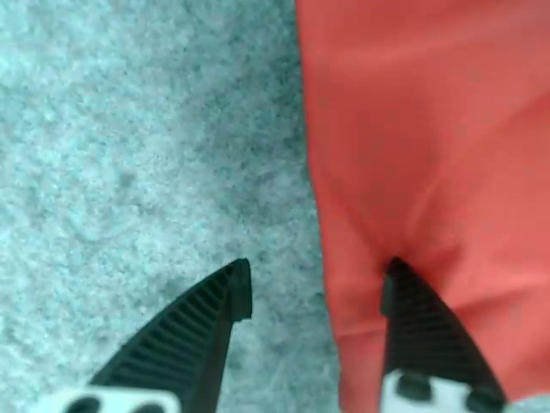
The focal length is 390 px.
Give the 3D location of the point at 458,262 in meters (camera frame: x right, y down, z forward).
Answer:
(0.061, 0.018, 0.129)

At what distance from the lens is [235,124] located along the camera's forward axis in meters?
0.123

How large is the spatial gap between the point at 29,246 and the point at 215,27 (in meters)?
0.100

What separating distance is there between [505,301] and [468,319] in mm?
14

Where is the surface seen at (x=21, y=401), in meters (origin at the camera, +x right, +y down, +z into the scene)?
(-0.112, 0.086, 0.171)

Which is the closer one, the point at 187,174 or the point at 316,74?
the point at 316,74

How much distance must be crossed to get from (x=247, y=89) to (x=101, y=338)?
0.114 metres

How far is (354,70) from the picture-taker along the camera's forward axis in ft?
0.351

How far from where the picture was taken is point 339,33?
103 mm

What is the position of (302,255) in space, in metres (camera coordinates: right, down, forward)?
(0.011, 0.018, 0.144)

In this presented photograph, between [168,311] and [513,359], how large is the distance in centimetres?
12.2

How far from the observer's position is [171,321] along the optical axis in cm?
9.9

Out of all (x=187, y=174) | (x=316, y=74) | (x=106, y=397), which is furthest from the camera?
(x=187, y=174)

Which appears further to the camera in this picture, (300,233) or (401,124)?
(300,233)

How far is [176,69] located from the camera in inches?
4.59

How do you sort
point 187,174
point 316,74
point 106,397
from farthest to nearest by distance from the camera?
point 187,174 → point 316,74 → point 106,397

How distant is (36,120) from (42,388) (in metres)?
0.118

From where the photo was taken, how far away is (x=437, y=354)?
8.6 cm

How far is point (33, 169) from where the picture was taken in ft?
0.420

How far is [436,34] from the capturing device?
0.105 m

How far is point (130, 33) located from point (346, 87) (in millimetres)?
64

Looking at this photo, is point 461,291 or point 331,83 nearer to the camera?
point 331,83

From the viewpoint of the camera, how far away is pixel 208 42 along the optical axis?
0.114 m
